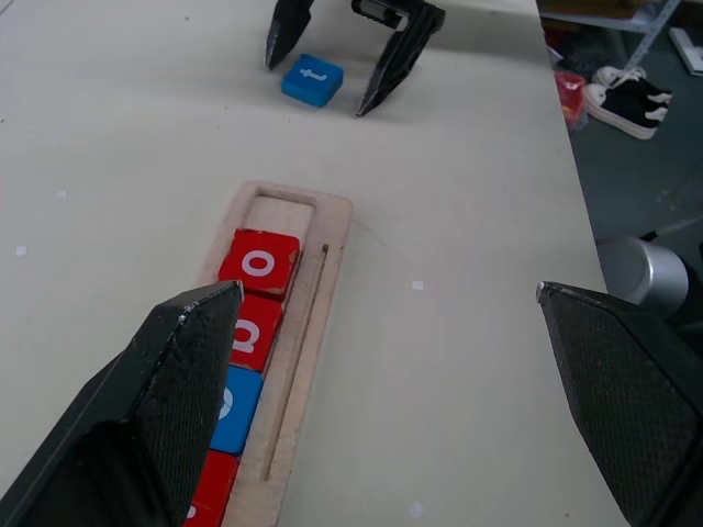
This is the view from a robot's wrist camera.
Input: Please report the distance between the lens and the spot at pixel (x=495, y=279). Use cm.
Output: 21.4 cm
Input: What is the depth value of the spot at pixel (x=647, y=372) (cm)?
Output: 6.6 cm
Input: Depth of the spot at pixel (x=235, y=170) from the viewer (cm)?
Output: 23.5 cm
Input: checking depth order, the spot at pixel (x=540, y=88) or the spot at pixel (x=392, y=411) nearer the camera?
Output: the spot at pixel (x=392, y=411)
